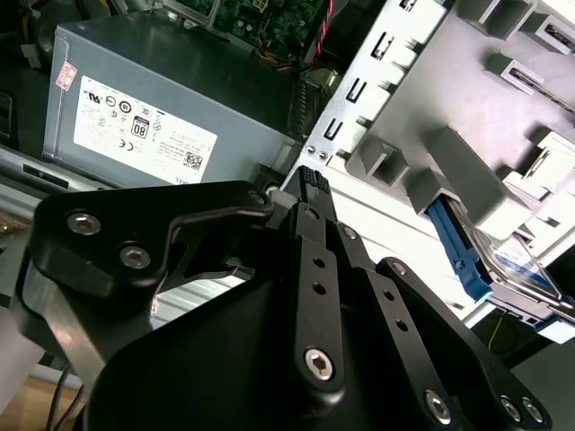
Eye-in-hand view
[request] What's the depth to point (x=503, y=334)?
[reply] 1.672m.
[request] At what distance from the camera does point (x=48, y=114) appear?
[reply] 0.200m.
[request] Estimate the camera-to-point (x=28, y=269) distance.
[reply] 0.072m.
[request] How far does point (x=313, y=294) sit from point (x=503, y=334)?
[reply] 1.972m.
